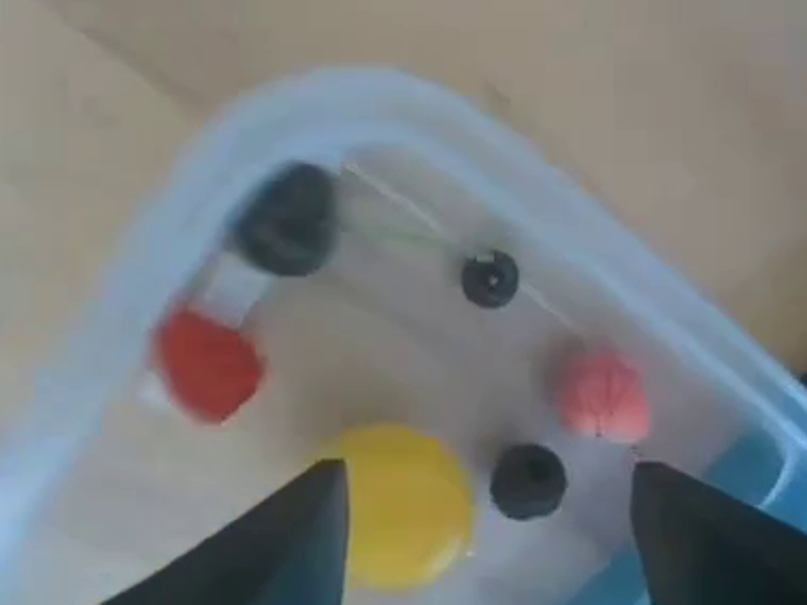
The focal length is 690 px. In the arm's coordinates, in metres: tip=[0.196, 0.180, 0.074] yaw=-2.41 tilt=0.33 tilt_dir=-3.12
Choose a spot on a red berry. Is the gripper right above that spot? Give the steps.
Red berry: pixel (207, 361)
Spot straight below the gripper: (399, 270)
Gap right in the image ≈ -0.050 m
Gap up in the image ≈ -0.013 m
Image right, in the arm's axes = (cos(yaw), sin(yaw)) = (cos(-2.41), sin(-2.41)) = (-0.744, -0.668)
Image up, in the arm's axes = (-sin(yaw), cos(yaw)) = (0.668, -0.744)
Move = gap right × image right + gap up × image up = -0.050 × (-0.744, -0.668) + (-0.013) × (0.668, -0.744) = (0.029, 0.043) m
Goal = tip + move = (0.196, 0.180) + (0.029, 0.043) = (0.225, 0.223) m
Distance to move = √(0.029² + 0.043²) = 0.052 m
Lined up (within 0.02 m)? 0.052 ≥ 0.02, so no
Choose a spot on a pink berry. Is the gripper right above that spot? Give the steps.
Pink berry: pixel (601, 395)
Spot straight below the gripper: (399, 270)
Gap right in the image ≈ 0.055 m
Gap up in the image ≈ -0.039 m
Image right, in the arm's axes = (cos(yaw), sin(yaw)) = (cos(-2.41), sin(-2.41)) = (-0.744, -0.668)
Image up, in the arm's axes = (-sin(yaw), cos(yaw)) = (0.668, -0.744)
Move = gap right × image right + gap up × image up = 0.055 × (-0.744, -0.668) + (-0.039) × (0.668, -0.744) = (-0.067, -0.008) m
Goal = tip + move = (0.196, 0.180) + (-0.067, -0.008) = (0.129, 0.172) m
Distance to move = √((-0.067)² + (-0.008)²) = 0.067 m
Lined up (within 0.02 m)? 0.067 ≥ 0.02, so no
